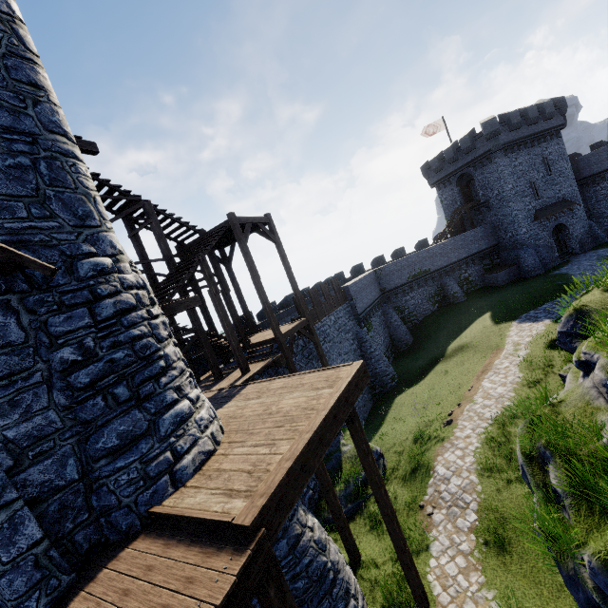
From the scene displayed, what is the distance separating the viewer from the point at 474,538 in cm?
866

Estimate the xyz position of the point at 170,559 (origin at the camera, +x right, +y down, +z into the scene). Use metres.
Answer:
(-1.78, 3.39, 4.04)

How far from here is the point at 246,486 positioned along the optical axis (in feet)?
15.4

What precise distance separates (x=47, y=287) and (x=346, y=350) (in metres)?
19.0

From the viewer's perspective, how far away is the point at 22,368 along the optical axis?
4648mm

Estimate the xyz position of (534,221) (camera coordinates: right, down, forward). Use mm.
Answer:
(25245, -9005, 33312)

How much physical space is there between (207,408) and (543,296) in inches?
1100

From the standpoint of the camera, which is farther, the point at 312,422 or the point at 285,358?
the point at 285,358

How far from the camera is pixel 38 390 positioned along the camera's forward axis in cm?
473

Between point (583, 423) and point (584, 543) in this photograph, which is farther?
point (583, 423)

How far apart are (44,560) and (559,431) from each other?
9.09 m

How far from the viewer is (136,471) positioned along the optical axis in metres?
5.20

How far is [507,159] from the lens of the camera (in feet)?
107

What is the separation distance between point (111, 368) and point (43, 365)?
954 mm

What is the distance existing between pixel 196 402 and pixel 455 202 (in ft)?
139

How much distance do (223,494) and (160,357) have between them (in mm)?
2953

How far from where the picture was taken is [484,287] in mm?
35250

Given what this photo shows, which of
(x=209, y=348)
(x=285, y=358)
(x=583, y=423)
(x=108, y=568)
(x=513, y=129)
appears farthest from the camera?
(x=513, y=129)

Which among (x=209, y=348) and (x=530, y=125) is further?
(x=530, y=125)

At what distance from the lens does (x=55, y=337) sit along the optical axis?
16.5ft

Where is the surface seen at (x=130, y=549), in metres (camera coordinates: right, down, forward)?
(-2.59, 3.67, 4.54)

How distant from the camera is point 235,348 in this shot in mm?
12234

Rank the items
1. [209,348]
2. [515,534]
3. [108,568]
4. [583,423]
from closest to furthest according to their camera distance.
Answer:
[108,568], [583,423], [515,534], [209,348]
